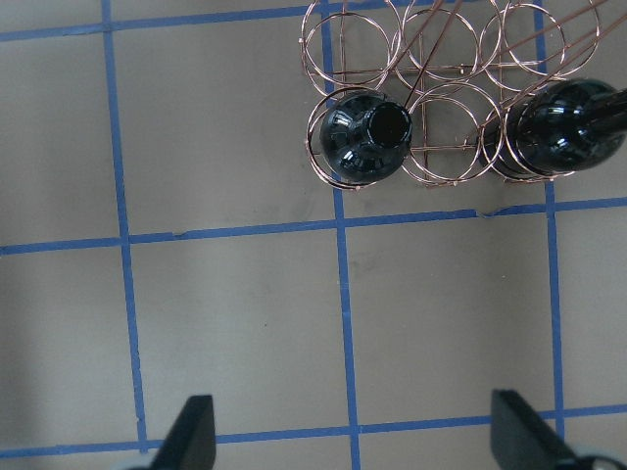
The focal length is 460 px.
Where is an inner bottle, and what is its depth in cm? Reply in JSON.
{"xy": [363, 131], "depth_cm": 26.7}
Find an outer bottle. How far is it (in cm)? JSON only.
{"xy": [563, 131], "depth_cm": 34.3}
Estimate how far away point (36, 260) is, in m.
0.520
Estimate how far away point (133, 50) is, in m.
0.507
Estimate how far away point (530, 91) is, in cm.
47.3
